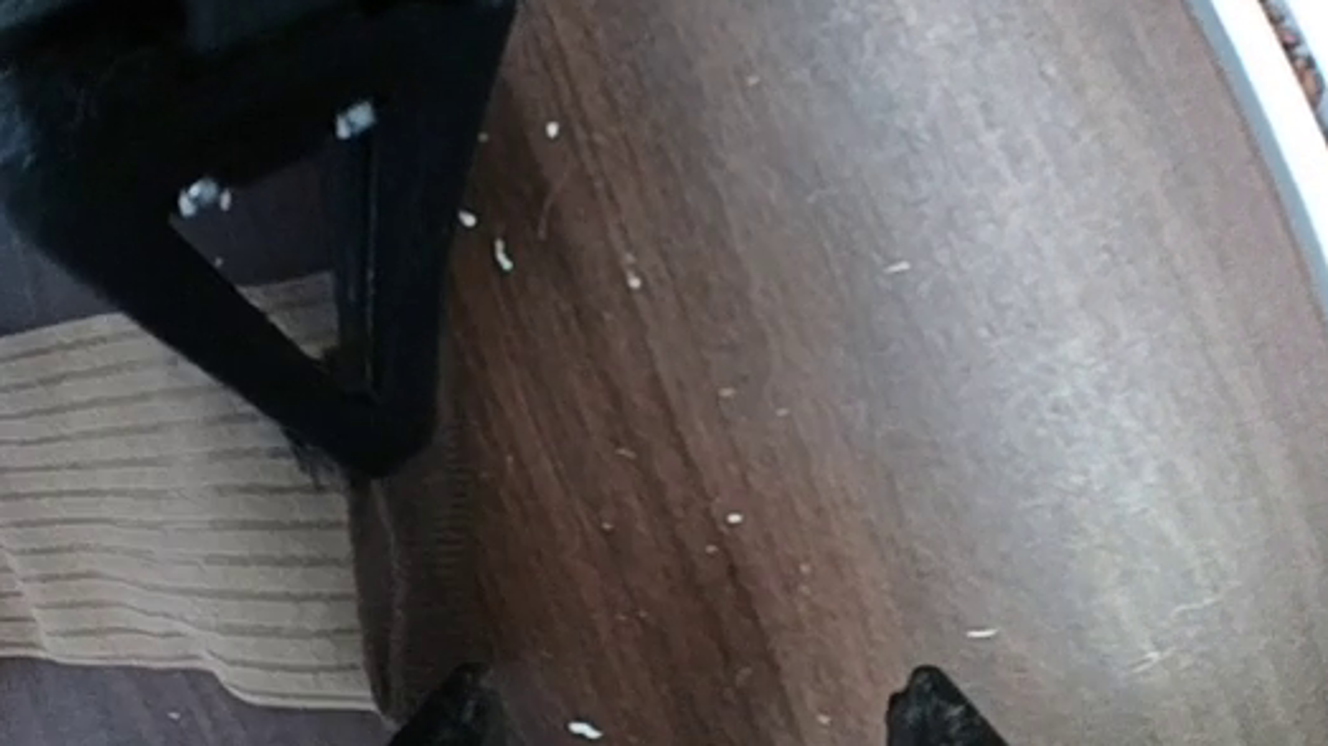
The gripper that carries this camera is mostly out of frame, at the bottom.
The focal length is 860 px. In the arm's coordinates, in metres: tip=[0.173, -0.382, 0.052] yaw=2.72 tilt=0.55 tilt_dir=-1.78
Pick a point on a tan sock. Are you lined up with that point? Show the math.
Tan sock: at (69, 498)
Where the gripper would land: (729, 612)
Error right in the image ≈ -0.145 m
Error up in the image ≈ 0.008 m
Image right, in the arm's axes = (cos(yaw), sin(yaw)) = (cos(2.72), sin(2.72)) = (-0.912, 0.409)
Image up, in the arm's axes = (-sin(yaw), cos(yaw)) = (-0.409, -0.912)
Move = error right × image right + error up × image up = -0.145 × (-0.912, 0.409) + 0.008 × (-0.409, -0.912) = (0.129, -0.067) m
Target = tip + move = (0.173, -0.382) + (0.129, -0.067) = (0.302, -0.449) m
Length of the move = √(0.129² + (-0.067)²) = 0.145 m
Lined up (within 0.02 m)? 0.145 ≥ 0.02, so no
